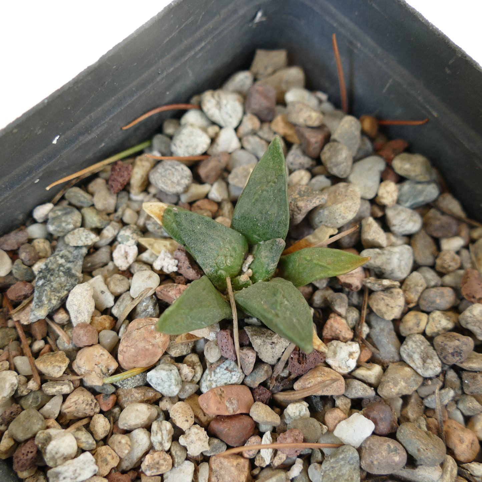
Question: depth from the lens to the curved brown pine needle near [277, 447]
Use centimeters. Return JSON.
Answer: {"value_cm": 7.8}

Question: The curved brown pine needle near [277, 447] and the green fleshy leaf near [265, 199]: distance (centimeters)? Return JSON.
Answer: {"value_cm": 3.8}

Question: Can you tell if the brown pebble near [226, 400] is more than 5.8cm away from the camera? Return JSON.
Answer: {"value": true}

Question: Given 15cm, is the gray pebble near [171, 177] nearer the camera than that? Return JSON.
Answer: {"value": true}

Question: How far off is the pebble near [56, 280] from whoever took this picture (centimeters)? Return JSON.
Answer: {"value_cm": 8.8}

